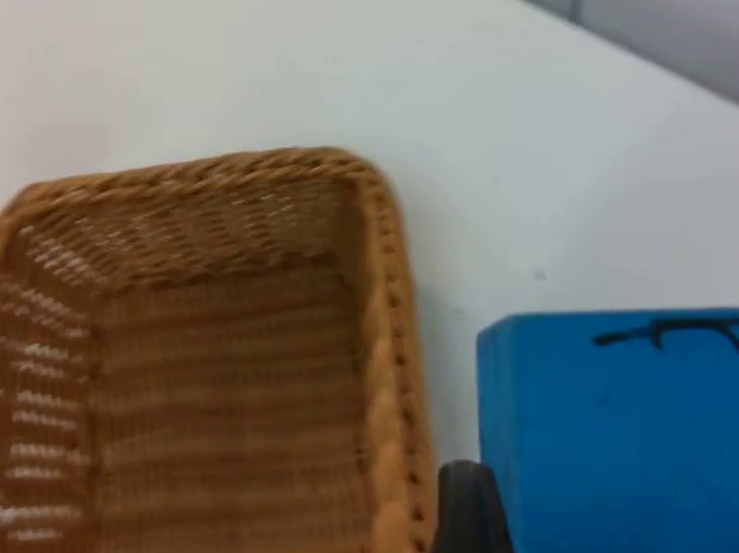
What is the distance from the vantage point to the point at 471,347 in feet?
1.223

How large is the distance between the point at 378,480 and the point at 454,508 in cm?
24.0

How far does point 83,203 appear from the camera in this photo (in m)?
0.357

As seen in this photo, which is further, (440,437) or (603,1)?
(603,1)

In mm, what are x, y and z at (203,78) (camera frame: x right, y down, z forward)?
(-97, -115, 456)

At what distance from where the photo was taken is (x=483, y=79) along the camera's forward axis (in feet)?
1.400

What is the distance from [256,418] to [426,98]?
0.197 metres

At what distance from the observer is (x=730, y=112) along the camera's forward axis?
0.398 metres

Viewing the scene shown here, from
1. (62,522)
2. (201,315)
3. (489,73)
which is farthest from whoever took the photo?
(489,73)

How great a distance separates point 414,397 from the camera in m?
0.302

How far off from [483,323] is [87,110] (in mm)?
266

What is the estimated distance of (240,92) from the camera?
448mm

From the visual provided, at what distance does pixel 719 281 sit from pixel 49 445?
12.62 inches

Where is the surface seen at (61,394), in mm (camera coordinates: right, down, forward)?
(-147, 57, 365)

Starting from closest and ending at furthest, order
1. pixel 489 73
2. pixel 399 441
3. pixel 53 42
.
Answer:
pixel 399 441 → pixel 489 73 → pixel 53 42

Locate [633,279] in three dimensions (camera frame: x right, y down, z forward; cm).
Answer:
(12.7, 0.1, 37.3)

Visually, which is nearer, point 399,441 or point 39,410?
point 399,441

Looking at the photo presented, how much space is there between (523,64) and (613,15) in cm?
6.7

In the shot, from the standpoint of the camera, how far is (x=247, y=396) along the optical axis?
371 mm

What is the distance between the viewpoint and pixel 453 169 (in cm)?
40.9

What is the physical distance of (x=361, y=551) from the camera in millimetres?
336

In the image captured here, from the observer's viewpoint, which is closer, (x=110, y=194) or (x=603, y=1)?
(x=110, y=194)
